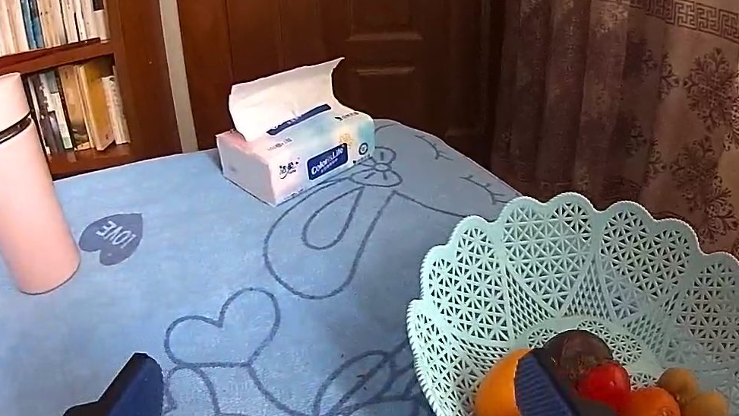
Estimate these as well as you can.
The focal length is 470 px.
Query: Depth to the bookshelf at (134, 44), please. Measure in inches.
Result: 35.6
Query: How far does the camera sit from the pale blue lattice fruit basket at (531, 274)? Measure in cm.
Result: 27.7
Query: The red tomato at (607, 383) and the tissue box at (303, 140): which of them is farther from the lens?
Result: tissue box
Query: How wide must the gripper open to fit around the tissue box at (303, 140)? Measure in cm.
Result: 12.8
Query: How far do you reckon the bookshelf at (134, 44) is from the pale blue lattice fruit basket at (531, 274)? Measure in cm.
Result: 94.8
